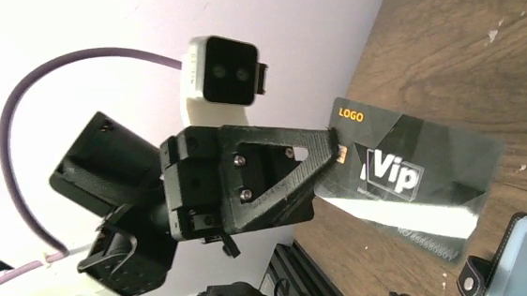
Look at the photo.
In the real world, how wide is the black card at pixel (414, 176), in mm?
51 mm.

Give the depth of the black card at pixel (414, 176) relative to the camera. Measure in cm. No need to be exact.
15 cm.

